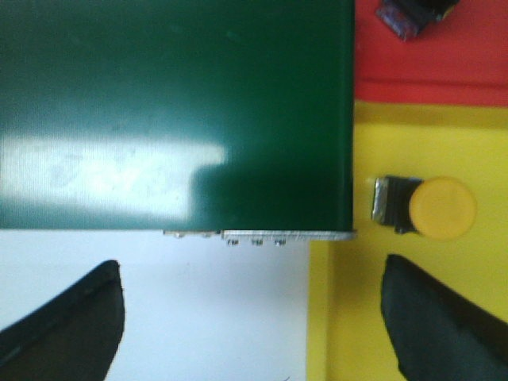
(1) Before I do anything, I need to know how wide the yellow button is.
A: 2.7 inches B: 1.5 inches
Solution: B
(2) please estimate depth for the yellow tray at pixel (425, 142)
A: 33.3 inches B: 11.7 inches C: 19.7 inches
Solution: B
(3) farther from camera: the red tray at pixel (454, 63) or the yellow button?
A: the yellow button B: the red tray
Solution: B
